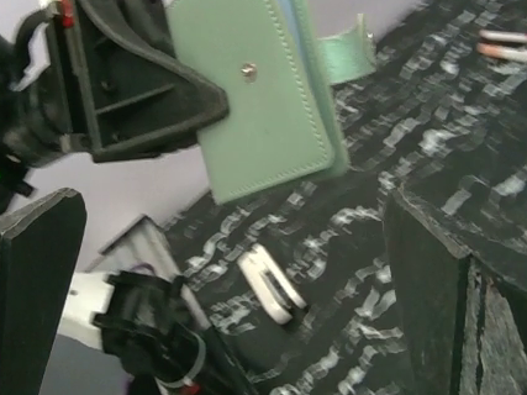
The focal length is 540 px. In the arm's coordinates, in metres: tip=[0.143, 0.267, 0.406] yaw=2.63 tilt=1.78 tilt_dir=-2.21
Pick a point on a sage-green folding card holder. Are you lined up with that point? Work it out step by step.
Sage-green folding card holder: pixel (248, 45)
Where the gripper would land if lowered vertically: below the picture
Error right in the picture ≈ 0.000 m
Error up in the picture ≈ 0.112 m
Picture right, in the arm's axes = (cos(yaw), sin(yaw)) = (cos(2.63), sin(2.63)) = (-0.872, 0.490)
Picture up, in the arm's axes = (-sin(yaw), cos(yaw)) = (-0.490, -0.872)
Move = error right · picture right + error up · picture up = 0.000 · (-0.872, 0.490) + 0.112 · (-0.490, -0.872) = (-0.055, -0.098) m
Goal = tip + move = (0.143, 0.267) + (-0.055, -0.098) = (0.088, 0.169) m
Length of the move = √((-0.055)² + (-0.098)²) = 0.112 m
Lined up (within 0.02 m)? 0.112 ≥ 0.02, so no
